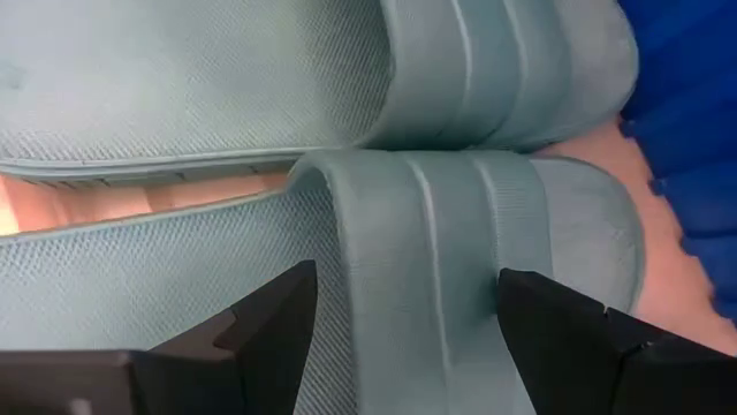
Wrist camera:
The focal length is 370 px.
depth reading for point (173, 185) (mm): 137
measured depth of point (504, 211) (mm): 111
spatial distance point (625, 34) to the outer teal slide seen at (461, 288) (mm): 144
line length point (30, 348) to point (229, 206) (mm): 68
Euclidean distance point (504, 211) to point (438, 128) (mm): 33
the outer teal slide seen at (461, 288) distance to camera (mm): 101
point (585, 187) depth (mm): 141
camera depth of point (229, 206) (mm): 122
